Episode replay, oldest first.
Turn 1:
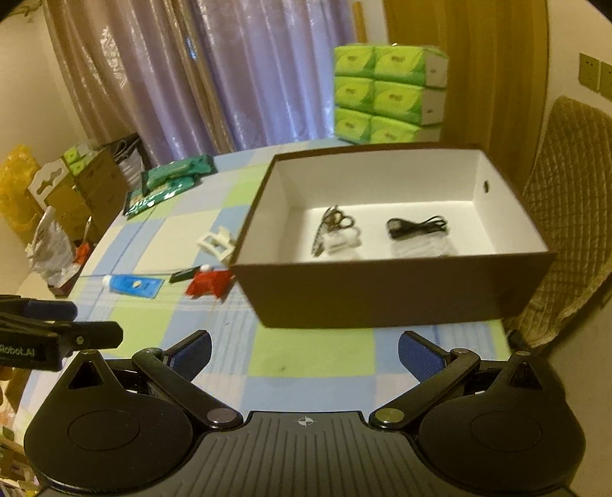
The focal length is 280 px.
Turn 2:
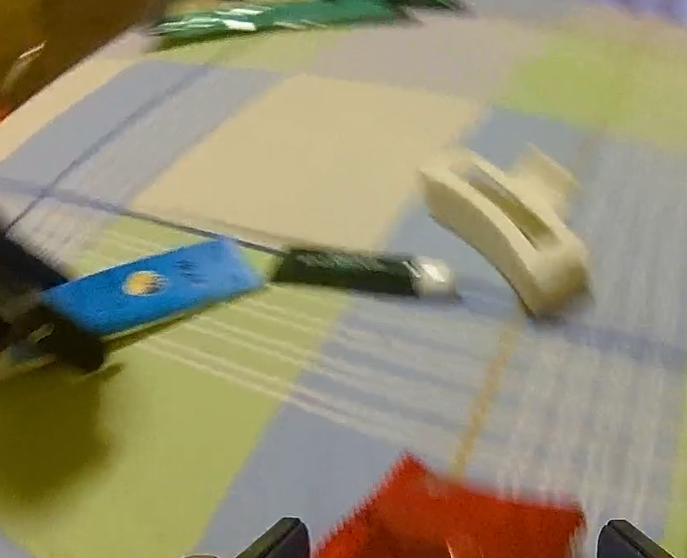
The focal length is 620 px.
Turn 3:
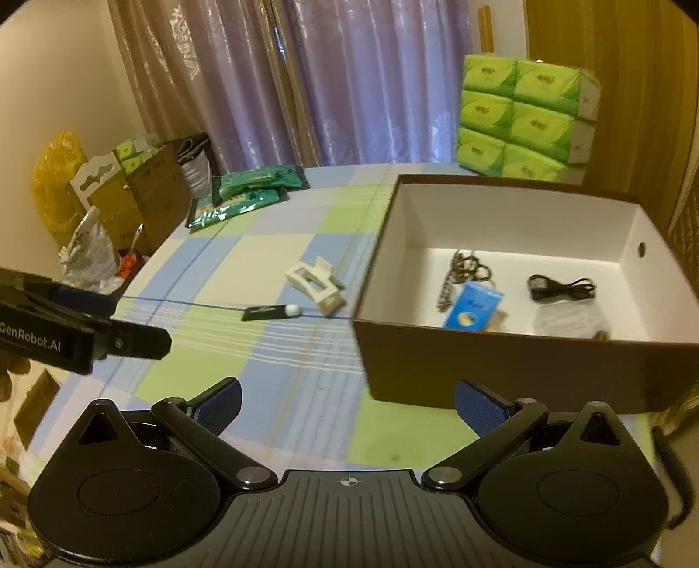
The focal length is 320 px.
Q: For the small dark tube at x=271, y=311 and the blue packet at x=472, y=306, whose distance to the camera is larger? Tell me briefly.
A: The small dark tube is the farther one.
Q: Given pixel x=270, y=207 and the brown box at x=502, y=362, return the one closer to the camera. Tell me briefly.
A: Looks like the brown box at x=502, y=362.
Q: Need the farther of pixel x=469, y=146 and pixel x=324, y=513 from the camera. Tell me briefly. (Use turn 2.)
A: Pixel x=469, y=146 is the more distant one.
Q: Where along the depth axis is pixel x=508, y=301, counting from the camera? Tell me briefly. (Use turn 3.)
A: 36.2 cm.
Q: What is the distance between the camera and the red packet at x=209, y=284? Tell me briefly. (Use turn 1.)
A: That's 40.5 cm.
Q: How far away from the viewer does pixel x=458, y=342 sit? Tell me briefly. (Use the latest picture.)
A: That's 21.4 cm.
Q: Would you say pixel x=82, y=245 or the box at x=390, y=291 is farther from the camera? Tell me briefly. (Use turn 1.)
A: That's pixel x=82, y=245.
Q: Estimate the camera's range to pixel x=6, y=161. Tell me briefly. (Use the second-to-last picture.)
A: Approximately 40.0 cm.
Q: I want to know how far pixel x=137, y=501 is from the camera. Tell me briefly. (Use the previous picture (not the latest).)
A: 20.4 cm from the camera.
